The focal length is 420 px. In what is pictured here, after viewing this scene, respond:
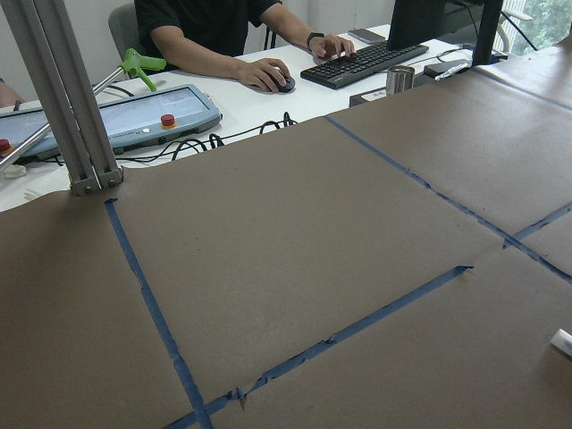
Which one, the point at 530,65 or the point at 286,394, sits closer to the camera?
the point at 286,394

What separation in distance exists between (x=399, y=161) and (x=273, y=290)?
0.32 m

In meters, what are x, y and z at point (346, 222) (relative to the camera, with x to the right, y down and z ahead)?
(0.077, 0.007, 0.532)

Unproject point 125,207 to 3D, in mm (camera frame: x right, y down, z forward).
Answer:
(-218, -12, 565)

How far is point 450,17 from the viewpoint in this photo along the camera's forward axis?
3.185ft

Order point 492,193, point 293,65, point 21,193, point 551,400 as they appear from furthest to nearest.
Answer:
point 293,65, point 21,193, point 492,193, point 551,400

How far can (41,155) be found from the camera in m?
0.85

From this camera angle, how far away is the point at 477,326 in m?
0.40

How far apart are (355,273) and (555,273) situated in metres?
0.22

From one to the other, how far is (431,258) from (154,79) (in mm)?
1013

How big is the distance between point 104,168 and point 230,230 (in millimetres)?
207

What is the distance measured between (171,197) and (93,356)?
25.2 cm

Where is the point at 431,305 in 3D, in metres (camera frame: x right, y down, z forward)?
(0.148, 0.091, 0.426)

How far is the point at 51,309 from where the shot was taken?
43.3 centimetres

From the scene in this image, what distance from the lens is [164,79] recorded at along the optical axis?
1196 mm

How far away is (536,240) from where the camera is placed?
1.629ft

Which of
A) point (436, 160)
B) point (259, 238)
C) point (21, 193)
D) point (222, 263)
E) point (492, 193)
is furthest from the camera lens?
point (21, 193)

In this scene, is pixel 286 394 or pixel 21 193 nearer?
pixel 286 394

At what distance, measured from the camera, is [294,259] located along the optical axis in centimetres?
48.2

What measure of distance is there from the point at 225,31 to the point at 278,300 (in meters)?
1.12

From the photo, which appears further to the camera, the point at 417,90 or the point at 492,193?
the point at 417,90

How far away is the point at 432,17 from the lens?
0.93 m

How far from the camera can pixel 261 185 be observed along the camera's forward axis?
1.970 ft
